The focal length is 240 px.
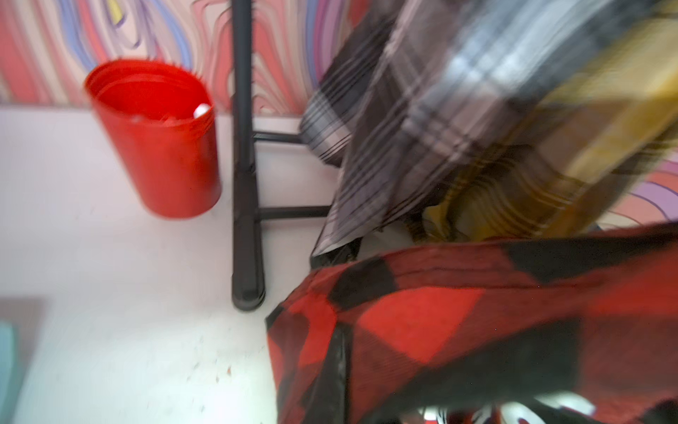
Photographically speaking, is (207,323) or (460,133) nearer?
(460,133)

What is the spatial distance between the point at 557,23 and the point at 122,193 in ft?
1.53

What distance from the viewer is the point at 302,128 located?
1.326ft

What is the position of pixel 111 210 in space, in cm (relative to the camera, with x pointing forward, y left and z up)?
(31.3, 30.2, -0.2)

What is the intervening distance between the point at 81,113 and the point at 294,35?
37.1 centimetres

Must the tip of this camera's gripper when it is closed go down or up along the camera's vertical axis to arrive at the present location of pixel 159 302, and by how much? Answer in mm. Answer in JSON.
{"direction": "down", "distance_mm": 52}

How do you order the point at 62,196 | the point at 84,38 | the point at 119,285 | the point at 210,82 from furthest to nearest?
the point at 210,82, the point at 84,38, the point at 62,196, the point at 119,285

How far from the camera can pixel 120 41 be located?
363 mm

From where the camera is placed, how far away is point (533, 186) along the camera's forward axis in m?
0.24

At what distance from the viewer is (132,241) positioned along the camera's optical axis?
30.1cm

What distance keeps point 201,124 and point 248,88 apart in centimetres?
6.6

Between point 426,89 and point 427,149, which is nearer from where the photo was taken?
point 426,89

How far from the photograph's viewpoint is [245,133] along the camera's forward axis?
0.32 m

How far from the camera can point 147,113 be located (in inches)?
11.65

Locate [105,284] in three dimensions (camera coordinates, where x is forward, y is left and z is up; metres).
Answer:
(0.269, 0.266, -0.080)

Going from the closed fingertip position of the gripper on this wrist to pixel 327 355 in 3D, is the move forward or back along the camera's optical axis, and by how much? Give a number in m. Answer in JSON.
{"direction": "back", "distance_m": 0.017}

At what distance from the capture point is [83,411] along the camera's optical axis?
215mm

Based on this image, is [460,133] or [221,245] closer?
[460,133]

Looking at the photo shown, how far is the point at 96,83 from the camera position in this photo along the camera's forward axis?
0.23 metres

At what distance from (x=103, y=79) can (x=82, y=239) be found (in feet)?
0.58

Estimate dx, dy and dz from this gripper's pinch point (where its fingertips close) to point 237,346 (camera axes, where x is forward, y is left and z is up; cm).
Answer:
(18.1, 12.0, -10.0)

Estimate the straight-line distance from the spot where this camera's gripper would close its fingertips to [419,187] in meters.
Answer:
0.12

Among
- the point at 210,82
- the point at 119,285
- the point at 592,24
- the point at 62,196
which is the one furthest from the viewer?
the point at 210,82

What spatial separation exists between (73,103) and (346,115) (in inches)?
17.96

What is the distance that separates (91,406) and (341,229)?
0.905ft

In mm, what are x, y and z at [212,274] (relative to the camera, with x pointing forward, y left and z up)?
(309, 166, -80)

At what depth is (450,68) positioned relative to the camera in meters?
0.13
